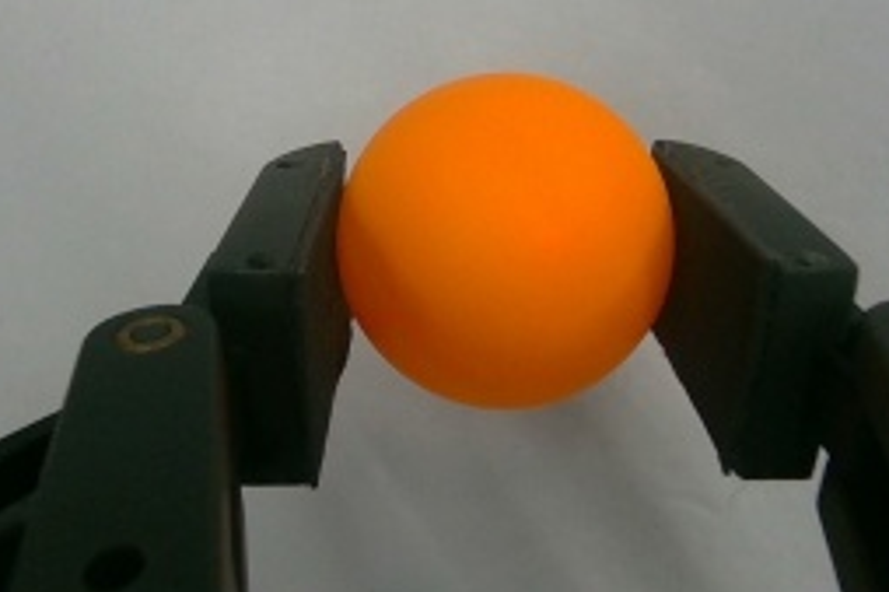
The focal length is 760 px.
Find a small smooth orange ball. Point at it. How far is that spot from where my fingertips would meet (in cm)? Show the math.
Where the fingertips would meet: pixel (503, 264), depth ≈ 11.2 cm
Small smooth orange ball: pixel (502, 229), depth ≈ 8.7 cm
Forward = object depth - fingertip depth = 8.7 - 11.2 = -2.5 cm
Right of the fingertips ≈ -0.2 cm
Down from the fingertips ≈ -0.5 cm
Total distance = √(forward² + right² + down²) = √((-2.5)² + (-0.2)² + (-0.5)²) = 2.6 cm
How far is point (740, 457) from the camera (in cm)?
8.3
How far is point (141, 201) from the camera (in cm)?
14.5
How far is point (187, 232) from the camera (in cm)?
14.3
